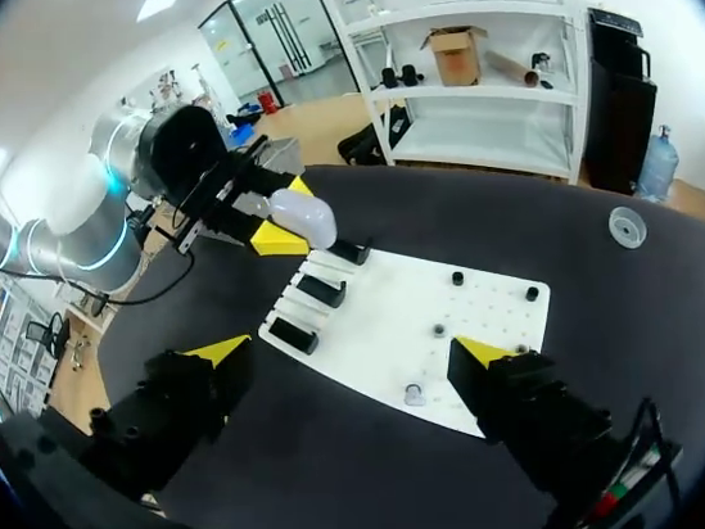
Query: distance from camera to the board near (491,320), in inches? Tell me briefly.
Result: The board near (491,320) is at a depth of 9 inches.
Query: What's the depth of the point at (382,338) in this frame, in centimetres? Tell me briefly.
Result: Measured from the camera, the point at (382,338) is 26 centimetres away.
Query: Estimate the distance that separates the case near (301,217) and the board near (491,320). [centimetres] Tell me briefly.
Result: The estimated distance from the board near (491,320) to the case near (301,217) is 19 centimetres.
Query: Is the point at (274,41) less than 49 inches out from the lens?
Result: no
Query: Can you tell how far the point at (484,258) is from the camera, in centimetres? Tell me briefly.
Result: From the viewpoint of this photo, the point at (484,258) is 28 centimetres away.
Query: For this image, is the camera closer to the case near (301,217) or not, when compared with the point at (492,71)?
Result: yes
